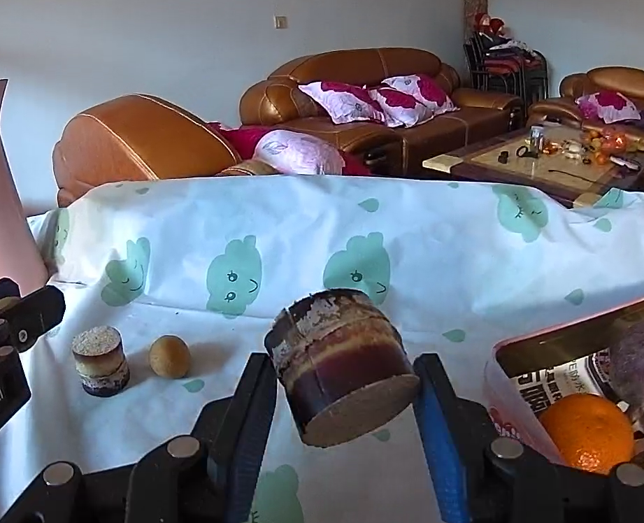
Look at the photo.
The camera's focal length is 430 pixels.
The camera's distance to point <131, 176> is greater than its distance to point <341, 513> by 96.1 centimetres.
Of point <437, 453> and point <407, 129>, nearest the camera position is point <437, 453>.
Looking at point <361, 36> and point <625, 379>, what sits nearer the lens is point <625, 379>.
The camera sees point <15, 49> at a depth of 154.7 centimetres.
